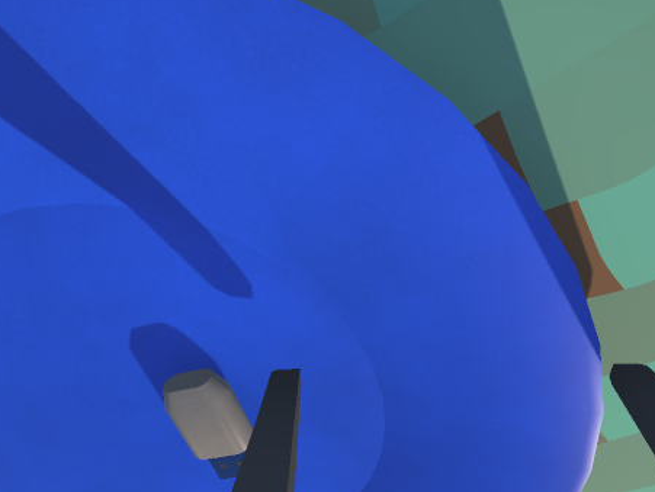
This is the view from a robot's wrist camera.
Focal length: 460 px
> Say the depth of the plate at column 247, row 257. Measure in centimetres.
The camera is 10.8 cm from the plate at column 247, row 257.
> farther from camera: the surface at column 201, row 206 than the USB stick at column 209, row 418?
No.
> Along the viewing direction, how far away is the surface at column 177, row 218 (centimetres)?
Roughly 10.4 cm from the viewpoint.
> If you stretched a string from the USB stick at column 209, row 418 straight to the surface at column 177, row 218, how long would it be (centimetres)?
It's about 5.4 cm.
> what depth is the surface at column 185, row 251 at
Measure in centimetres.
Approximately 10.8 cm.
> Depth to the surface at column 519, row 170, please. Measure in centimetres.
It's 9.8 cm away.
